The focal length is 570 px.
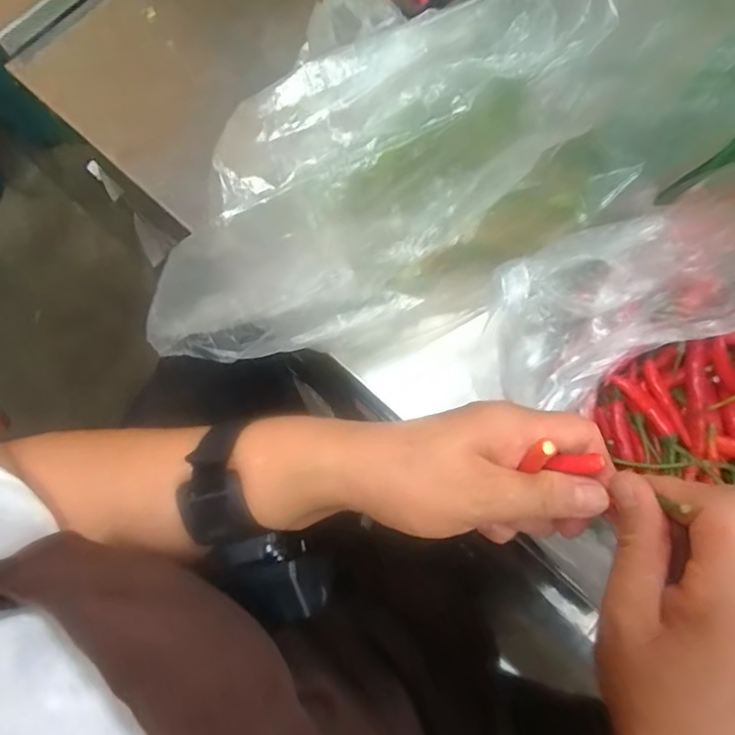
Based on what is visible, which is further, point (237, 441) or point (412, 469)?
point (237, 441)

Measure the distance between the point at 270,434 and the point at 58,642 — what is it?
0.387 feet

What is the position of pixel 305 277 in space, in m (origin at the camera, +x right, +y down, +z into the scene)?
(-0.032, -0.045, 0.296)

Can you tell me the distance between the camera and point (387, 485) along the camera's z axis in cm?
23.9

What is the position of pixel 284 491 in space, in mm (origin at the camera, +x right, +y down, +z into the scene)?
(-38, 57, 260)

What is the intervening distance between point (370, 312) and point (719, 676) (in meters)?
0.218

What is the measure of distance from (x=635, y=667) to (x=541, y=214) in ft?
0.721

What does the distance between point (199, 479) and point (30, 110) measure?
4.856 ft

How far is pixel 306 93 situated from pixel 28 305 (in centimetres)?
133.9

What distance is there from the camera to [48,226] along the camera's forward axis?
1394 mm

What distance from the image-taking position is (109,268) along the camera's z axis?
1290 mm

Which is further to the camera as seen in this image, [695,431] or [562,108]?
[695,431]

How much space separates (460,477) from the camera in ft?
0.756

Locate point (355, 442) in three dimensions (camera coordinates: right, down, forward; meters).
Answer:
(-0.005, 0.034, 0.252)

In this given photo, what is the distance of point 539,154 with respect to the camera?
0.864 feet

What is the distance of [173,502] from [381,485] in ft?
0.367

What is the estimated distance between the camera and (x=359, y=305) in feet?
1.012

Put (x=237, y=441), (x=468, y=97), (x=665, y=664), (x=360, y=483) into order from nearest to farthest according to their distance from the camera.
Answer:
(x=665, y=664) → (x=468, y=97) → (x=360, y=483) → (x=237, y=441)

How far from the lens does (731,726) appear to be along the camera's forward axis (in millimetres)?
184

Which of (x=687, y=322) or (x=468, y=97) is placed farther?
(x=687, y=322)

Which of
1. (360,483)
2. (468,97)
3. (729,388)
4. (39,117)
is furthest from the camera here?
(39,117)

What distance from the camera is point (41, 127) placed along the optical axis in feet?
4.706

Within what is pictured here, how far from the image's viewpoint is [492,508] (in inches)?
9.22
